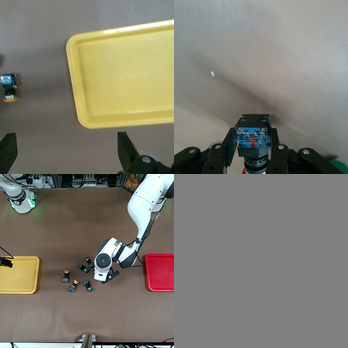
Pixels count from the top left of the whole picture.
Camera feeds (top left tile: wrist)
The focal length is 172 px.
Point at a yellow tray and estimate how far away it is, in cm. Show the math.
Pixel: (135, 118)
Edges: (134, 26), (148, 124)
Apparent size = √((148 − 134)² + (124 − 26)²) = 99 px
True size ≈ 26.2 cm
Distance from the camera = focal length × true size ÷ apparent size = 172 × 26.2 ÷ 99 = 45.5 cm
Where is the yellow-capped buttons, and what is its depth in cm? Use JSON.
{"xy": [9, 87], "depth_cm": 49.5}
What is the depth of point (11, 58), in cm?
50.2
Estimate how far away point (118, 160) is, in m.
0.529
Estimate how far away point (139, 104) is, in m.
0.481
